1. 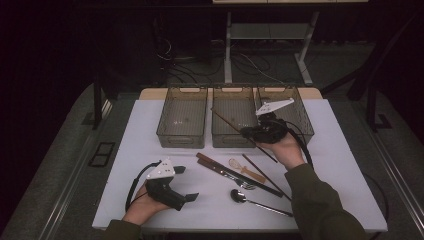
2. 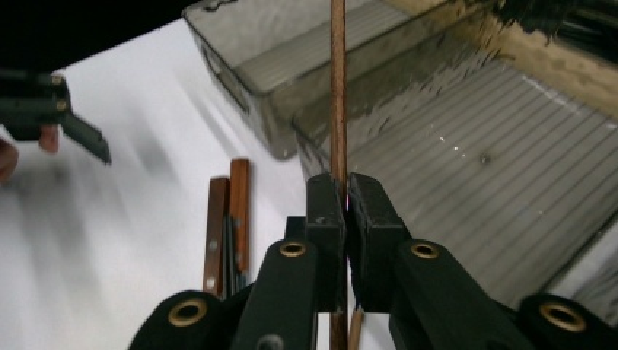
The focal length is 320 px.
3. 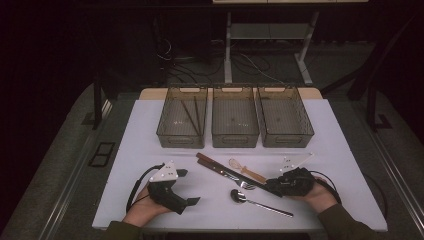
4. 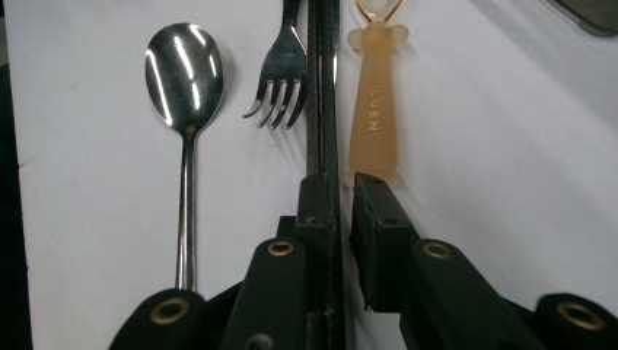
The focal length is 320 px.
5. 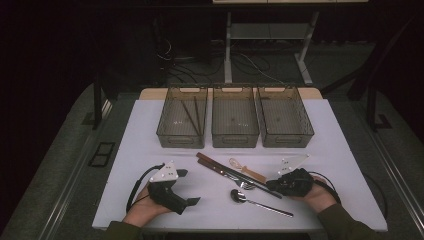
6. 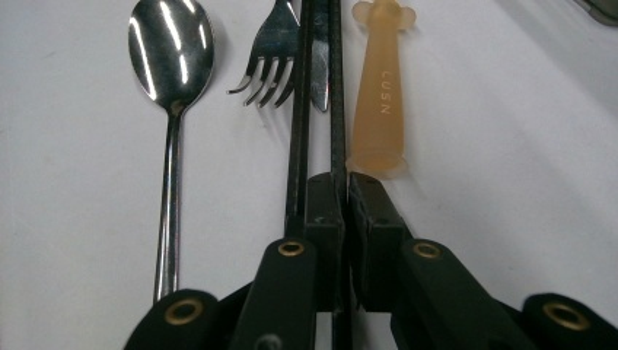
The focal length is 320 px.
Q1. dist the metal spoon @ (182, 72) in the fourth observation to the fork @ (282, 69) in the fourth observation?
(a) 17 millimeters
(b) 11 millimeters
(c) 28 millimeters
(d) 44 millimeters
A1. d

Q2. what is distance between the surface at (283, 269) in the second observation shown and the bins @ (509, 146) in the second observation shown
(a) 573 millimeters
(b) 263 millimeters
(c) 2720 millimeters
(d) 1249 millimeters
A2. b

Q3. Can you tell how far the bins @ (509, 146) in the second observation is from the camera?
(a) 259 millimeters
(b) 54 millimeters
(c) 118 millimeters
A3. a

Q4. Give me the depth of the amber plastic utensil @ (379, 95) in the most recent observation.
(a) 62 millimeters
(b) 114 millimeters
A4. b

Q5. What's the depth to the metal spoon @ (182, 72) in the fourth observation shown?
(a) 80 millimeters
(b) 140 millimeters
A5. b

